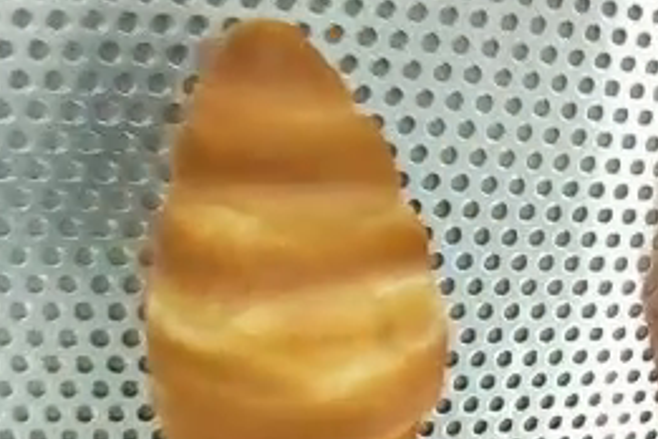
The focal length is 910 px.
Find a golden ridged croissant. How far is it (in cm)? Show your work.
Location: (293, 301)
Opposite edges: (147, 316), (444, 316)
Span in pixels = 444 - 147 = 297 px
Actual span ≈ 6.5 cm
Distance = focal length · actual span / span in pixels = 910 · 6.5 / 297 = 19.9 cm
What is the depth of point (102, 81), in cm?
20.3
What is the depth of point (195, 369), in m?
0.187
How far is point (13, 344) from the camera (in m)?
0.217
